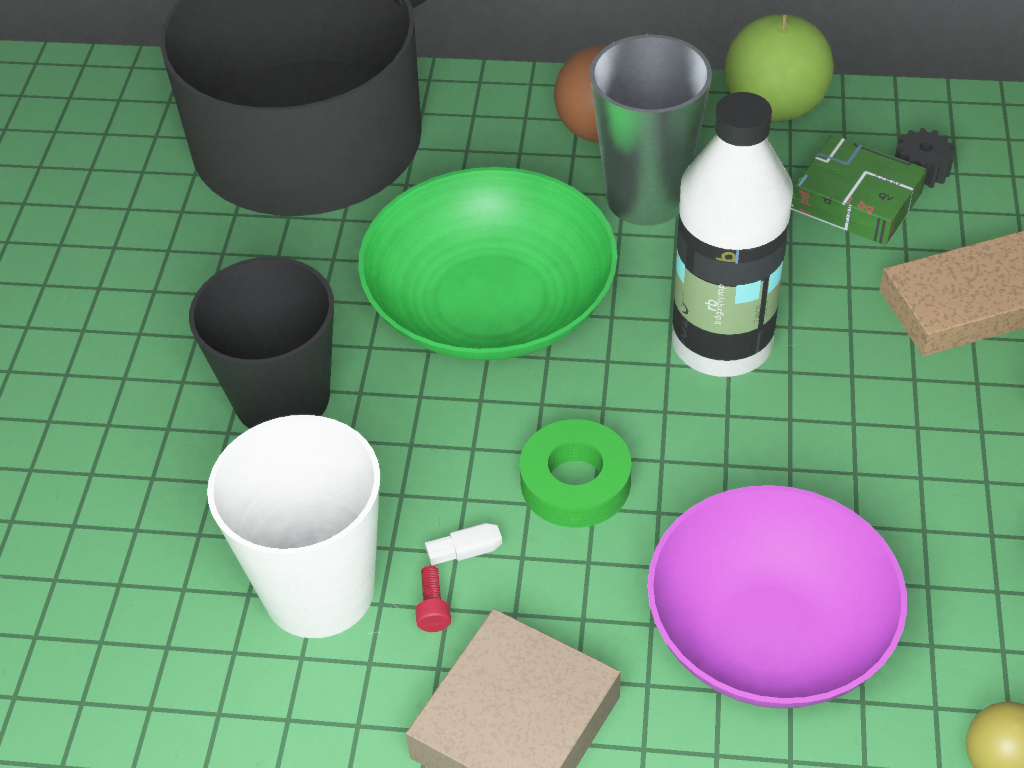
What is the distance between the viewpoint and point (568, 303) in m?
1.026

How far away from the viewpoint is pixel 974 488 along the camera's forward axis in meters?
0.933

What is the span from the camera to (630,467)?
92.8cm

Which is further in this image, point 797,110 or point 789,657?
point 797,110

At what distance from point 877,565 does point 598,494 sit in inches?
6.28

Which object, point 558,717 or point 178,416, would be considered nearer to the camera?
point 558,717

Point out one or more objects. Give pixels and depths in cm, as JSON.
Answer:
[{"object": "cup", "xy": [646, 136], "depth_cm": 101.0}, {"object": "plug", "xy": [464, 543], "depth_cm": 90.8}]

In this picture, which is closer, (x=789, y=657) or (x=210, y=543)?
(x=789, y=657)

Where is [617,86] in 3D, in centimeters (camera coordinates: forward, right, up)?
(105.7, 6.9, 19.5)

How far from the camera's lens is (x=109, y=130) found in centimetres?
116.4

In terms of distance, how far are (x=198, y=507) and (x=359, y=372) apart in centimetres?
13.4

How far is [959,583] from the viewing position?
892 mm

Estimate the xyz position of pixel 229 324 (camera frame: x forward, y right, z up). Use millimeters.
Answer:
(974, -170, 36)

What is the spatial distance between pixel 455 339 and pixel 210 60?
1.002 feet

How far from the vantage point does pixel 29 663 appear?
881 millimetres

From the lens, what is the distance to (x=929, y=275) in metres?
1.013

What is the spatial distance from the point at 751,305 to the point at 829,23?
601 mm

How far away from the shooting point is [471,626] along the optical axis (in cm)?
88.6
